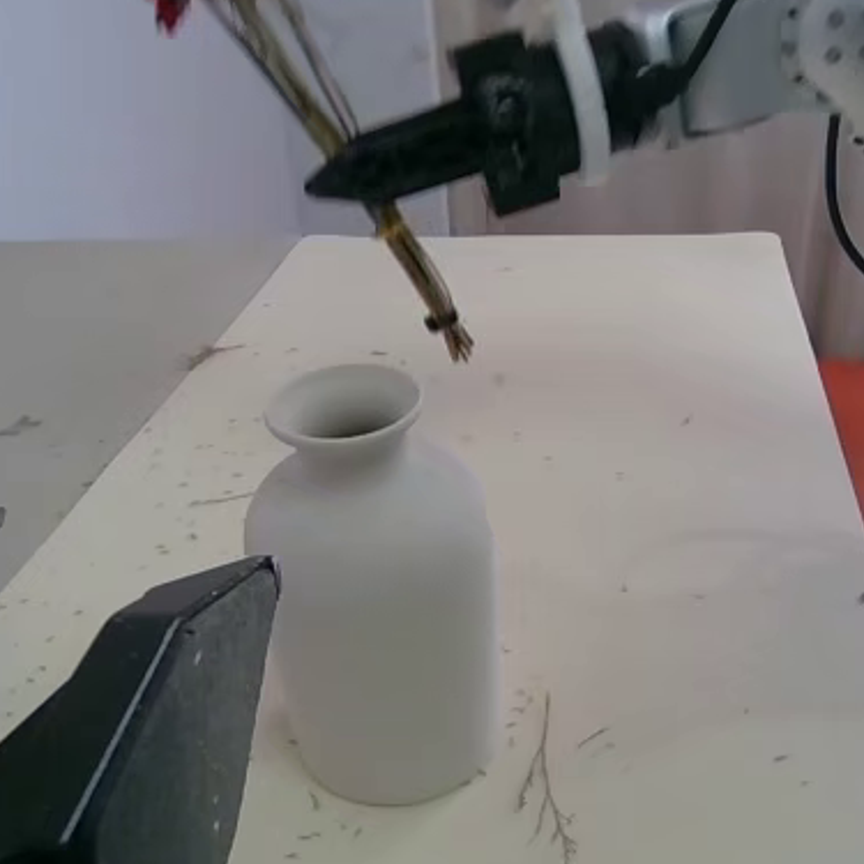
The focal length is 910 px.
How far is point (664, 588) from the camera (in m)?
0.39
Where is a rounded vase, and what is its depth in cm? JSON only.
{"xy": [372, 618], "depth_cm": 26.0}
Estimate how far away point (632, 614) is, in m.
0.38
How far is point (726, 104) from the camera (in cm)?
36.9
